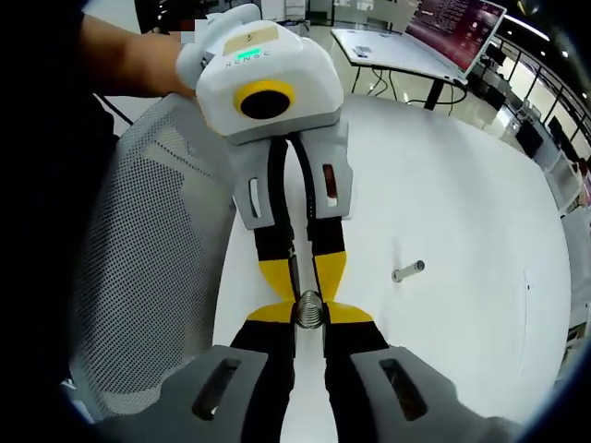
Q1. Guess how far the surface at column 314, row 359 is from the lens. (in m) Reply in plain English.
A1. Maybe 0.174 metres.

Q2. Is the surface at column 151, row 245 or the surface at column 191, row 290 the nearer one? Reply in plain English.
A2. The surface at column 151, row 245 is closer to the camera.

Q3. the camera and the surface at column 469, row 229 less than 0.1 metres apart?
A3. No

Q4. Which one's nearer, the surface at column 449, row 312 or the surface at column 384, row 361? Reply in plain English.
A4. the surface at column 384, row 361

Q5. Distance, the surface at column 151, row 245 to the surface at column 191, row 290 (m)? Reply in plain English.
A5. My estimate is 0.078 metres.

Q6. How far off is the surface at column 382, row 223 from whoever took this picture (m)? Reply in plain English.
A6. Estimated at 0.249 metres.

